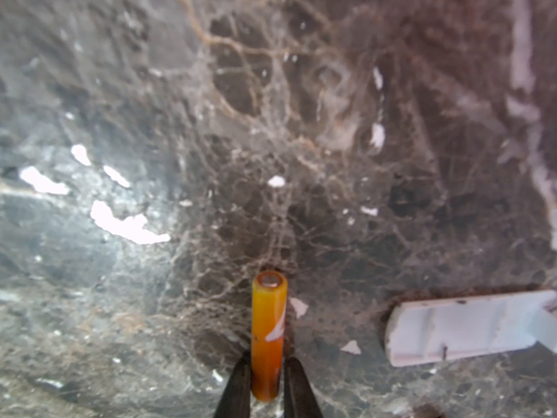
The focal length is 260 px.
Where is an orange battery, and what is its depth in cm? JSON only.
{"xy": [270, 282], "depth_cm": 7.7}
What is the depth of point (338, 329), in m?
0.093
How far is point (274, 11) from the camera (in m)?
0.058
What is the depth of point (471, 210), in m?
0.080
